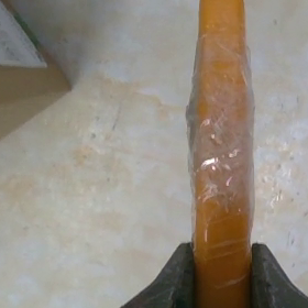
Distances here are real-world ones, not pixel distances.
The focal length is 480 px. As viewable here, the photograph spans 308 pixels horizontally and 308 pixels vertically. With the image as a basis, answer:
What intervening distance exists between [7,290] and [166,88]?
0.177m

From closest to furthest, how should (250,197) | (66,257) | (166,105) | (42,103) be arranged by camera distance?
(250,197), (42,103), (166,105), (66,257)

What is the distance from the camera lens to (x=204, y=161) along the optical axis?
12.1 centimetres

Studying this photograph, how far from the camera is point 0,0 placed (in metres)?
0.286

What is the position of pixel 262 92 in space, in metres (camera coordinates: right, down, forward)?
(0.073, -0.041, 0.315)

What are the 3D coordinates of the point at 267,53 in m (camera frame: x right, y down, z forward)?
(0.076, -0.066, 0.310)

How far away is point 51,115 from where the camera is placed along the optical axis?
322mm

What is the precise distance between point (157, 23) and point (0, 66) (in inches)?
4.86

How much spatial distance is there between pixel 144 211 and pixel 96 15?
130 mm

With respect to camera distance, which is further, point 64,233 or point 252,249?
point 64,233

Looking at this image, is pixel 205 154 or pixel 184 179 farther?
pixel 184 179

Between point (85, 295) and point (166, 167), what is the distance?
109mm

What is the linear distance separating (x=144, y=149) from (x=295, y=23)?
0.129 m

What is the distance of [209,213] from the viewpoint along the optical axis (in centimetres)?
11.9

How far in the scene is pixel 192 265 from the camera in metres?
0.120

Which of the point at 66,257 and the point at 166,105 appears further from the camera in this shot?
the point at 66,257

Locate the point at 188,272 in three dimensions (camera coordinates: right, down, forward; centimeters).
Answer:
(0.9, 2.9, 11.4)

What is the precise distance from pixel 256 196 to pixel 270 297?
24.1cm

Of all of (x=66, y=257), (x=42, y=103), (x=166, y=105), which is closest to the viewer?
(x=42, y=103)

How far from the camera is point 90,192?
1.084 feet

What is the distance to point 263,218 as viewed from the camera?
0.331 meters

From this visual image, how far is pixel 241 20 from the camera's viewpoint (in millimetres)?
126

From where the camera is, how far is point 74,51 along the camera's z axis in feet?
1.031
